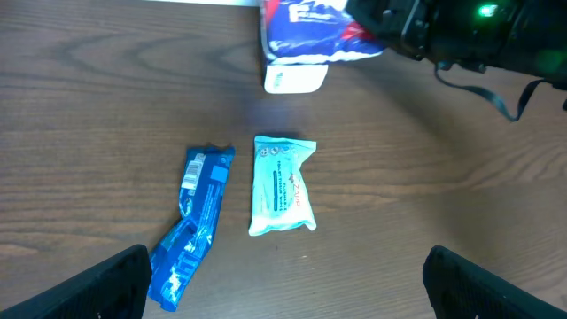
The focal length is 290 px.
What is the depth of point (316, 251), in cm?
37.4
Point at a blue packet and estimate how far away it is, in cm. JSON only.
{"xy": [178, 255], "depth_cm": 30.5}
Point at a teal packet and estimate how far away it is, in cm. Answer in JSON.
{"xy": [282, 212], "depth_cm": 34.2}
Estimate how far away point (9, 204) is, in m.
0.311
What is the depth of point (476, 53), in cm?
20.7
